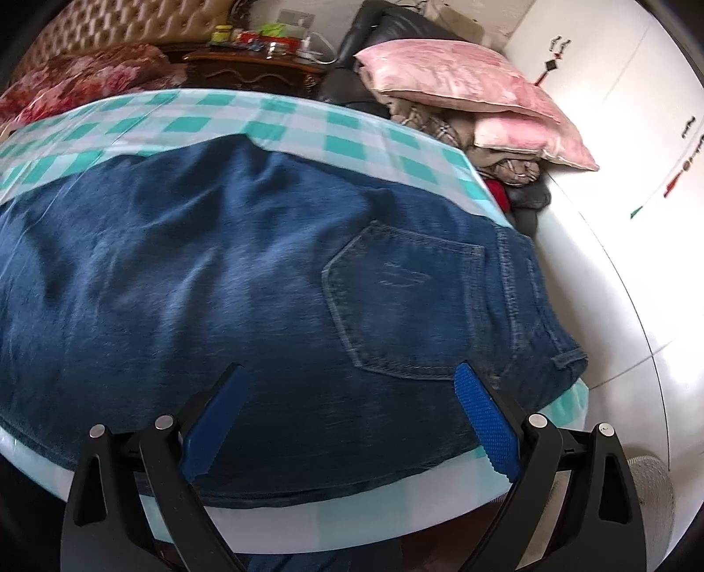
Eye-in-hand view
Behind the spot at <573, 371>, at a greater camera distance, sits the spot at <279, 142>, by eleven centimetres.
The spot at <217, 427> appears at a camera distance of eight centimetres.
Of the pair the spot at <277, 478> and the spot at <376, 147>, the one farther out is the spot at <376, 147>.
The scene depth at the spot at <306, 460> is twelve centimetres.
